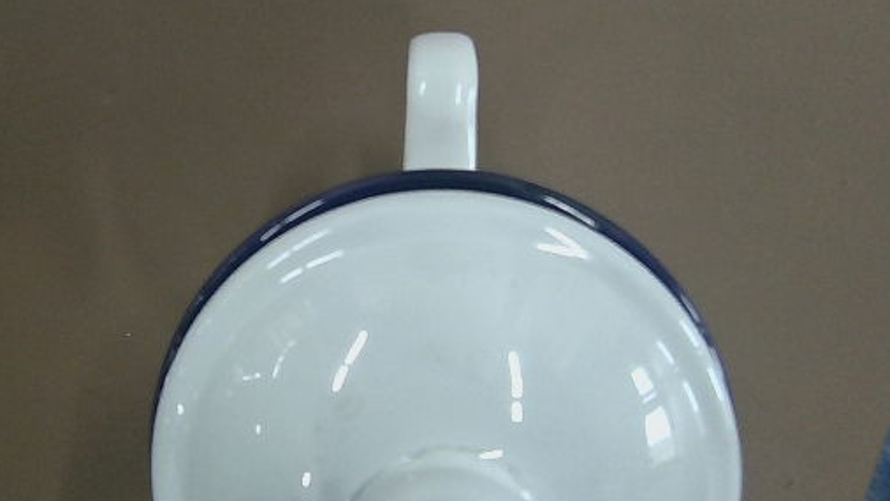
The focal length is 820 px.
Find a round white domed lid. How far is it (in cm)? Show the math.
Location: (449, 422)
Edges: (155, 420), (734, 420)
Size in the image = 734 - 155 = 579 px
Actual size ~ 9.5 cm
Distance from the camera = focal length * actual size / size in the image = 820 * 9.5 / 579 = 13.5 cm
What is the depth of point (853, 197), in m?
0.235
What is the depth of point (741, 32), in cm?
23.1
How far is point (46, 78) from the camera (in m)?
0.246
